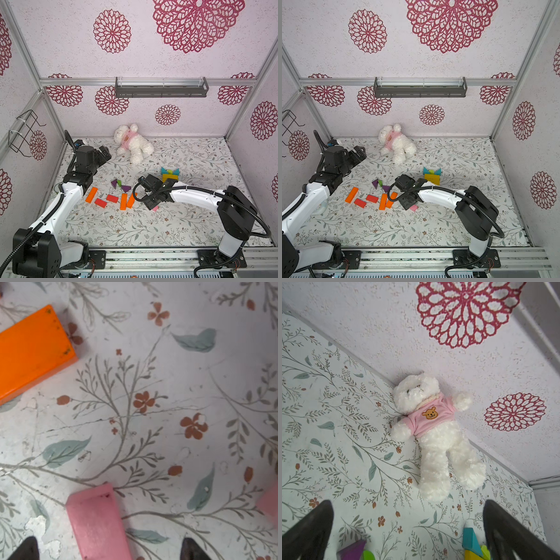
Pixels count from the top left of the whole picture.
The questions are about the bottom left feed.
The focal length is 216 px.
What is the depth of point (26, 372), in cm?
11.8
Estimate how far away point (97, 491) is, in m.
0.13
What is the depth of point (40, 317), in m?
0.12
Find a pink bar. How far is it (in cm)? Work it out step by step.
Position in the image: (102, 539)
Edge pixels: (78, 549), (126, 535)
Span in pixels = √((126 - 78)² + (549 - 535)²) = 50 px
Real span ≈ 2.9 cm
Distance from the camera = focal length × real span / span in pixels = 216 × 2.9 / 50 = 12.5 cm
